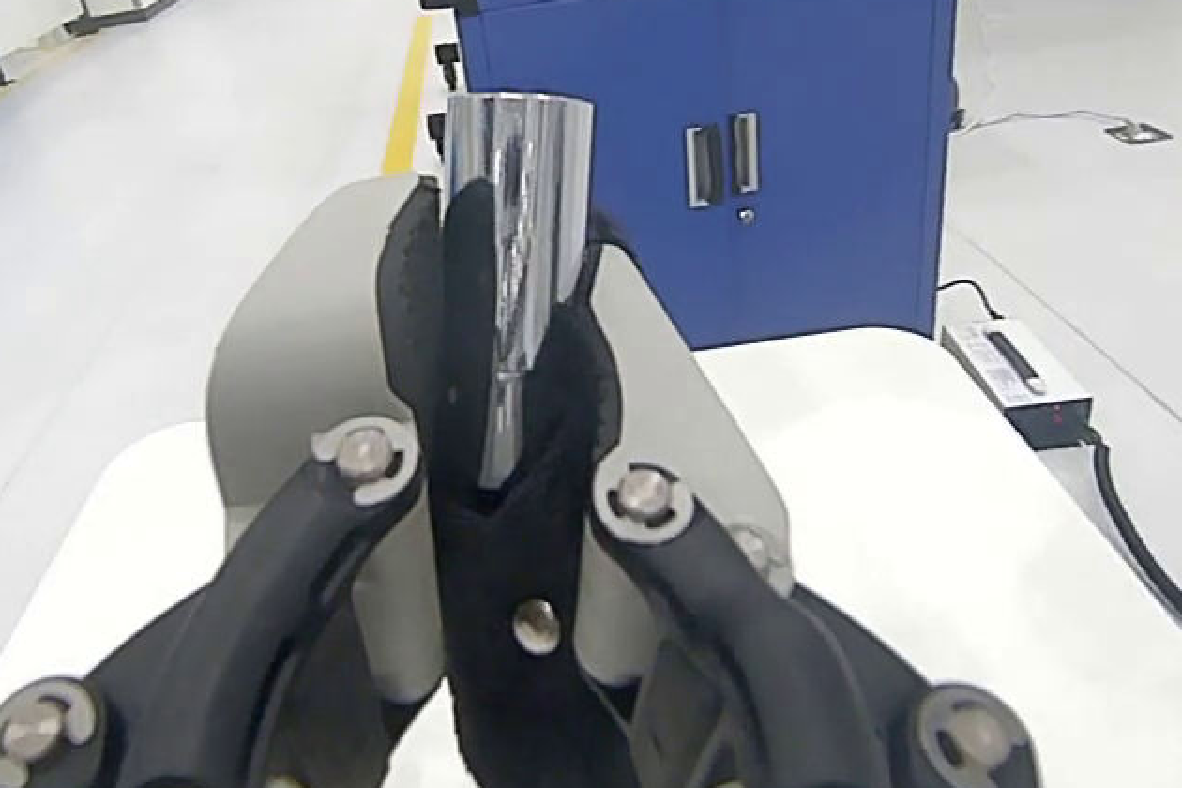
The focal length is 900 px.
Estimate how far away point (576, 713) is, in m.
0.100
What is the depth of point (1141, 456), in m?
1.375
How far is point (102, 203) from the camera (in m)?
3.063
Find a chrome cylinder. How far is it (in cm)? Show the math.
Location: (520, 151)
Edge pixels: (509, 476), (520, 93)
Size in the image = sqrt((520 - 509)**2 + (476 - 93)**2) = 383 px
Real size ~ 4.8 cm
Distance from the camera = focal length * real size / size in the image = 900 * 4.8 / 383 = 11.3 cm
